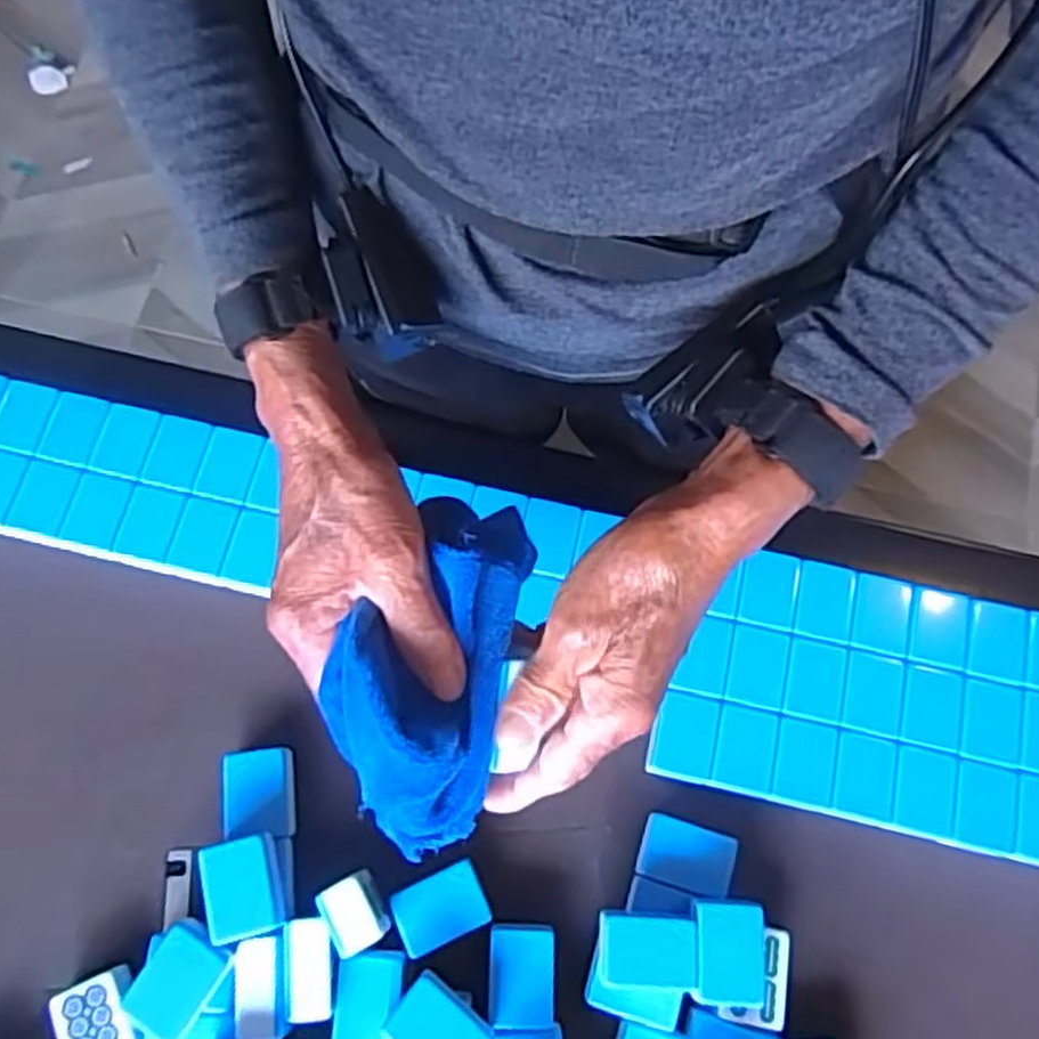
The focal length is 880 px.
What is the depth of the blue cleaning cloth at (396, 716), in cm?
38.3
